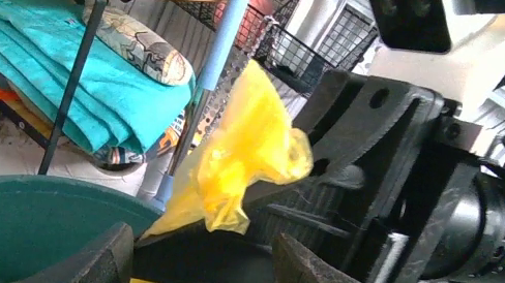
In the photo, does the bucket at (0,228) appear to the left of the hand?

yes

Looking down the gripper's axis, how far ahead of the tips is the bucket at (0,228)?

approximately 6.5 cm

